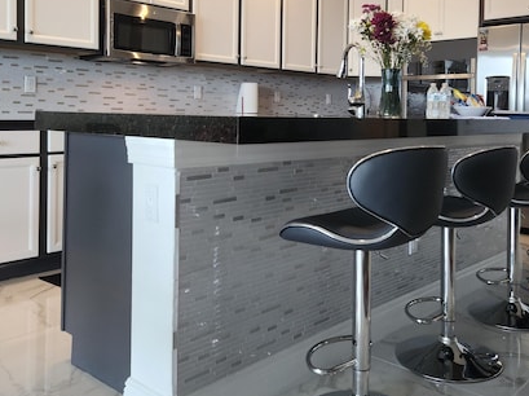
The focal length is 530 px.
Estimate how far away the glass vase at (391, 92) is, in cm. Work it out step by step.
Edge pixels: (390, 67), (390, 117)
Real size ≈ 21.7 cm
Apparent size = 117 − 67 = 50 px
Depth = focal length × real size ÷ apparent size = 530 × 21.7 ÷ 50 = 230.0 cm
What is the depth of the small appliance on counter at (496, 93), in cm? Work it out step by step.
Edge pixels: (497, 75), (497, 110)
Real size ≈ 29.9 cm
Apparent size = 110 − 75 = 35 px
Depth = focal length × real size ÷ apparent size = 530 × 29.9 ÷ 35 = 452.8 cm
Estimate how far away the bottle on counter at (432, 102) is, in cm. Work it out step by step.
Edge pixels: (433, 82), (432, 118)
Real size ≈ 18.2 cm
Apparent size = √((433 − 432)² + (118 − 82)²) = 36 px
Depth = focal length × real size ÷ apparent size = 530 × 18.2 ÷ 36 = 267.9 cm
